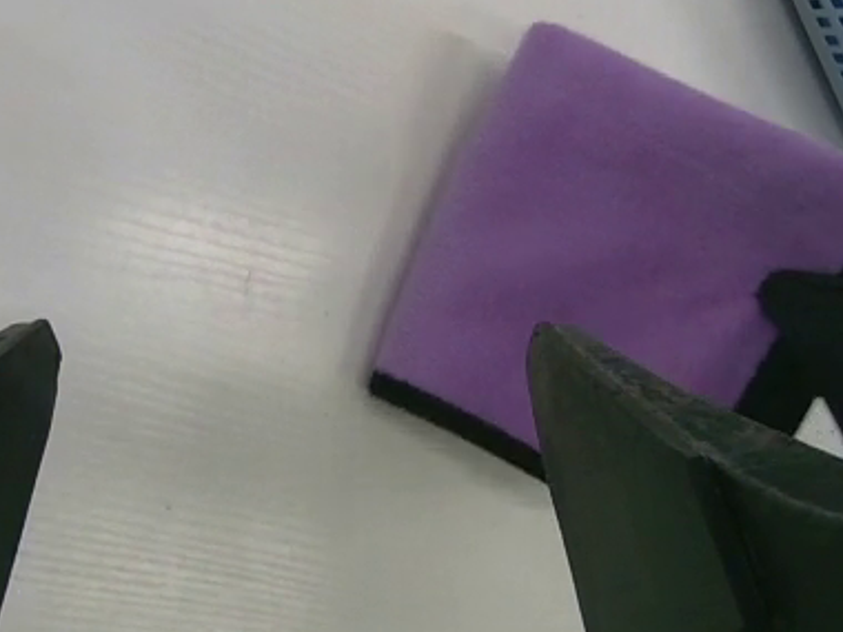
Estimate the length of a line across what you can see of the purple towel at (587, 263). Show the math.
Real span ≈ 13.1 cm
Opposite edges: (443, 191), (790, 364)
Span in pixels = √((790 - 443)² + (364 - 191)²) = 388 px
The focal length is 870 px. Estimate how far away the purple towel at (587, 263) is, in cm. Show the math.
Distance from the camera = focal length · real span / span in pixels = 870 · 13.1 / 388 = 29.4 cm
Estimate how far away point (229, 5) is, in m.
0.285
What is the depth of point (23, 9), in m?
0.253
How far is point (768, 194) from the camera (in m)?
0.286
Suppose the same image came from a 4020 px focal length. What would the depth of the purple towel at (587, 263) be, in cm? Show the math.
Distance from the camera = focal length · real span / span in pixels = 4020 · 13.1 / 388 = 135.7 cm
